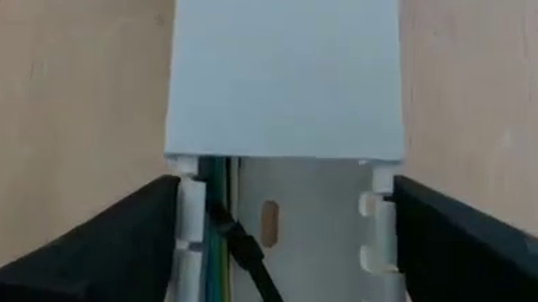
- Per the end effector's camera, does it need to go up or down to point at the smooth cover @ (284, 11)? Return JSON.
- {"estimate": "up"}
- From the hand camera, give the black ziptie @ (273, 297)'s vertical offset from the gripper centerline. [meters] Return JSON. Use signs: + is down.
- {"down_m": 0.035}
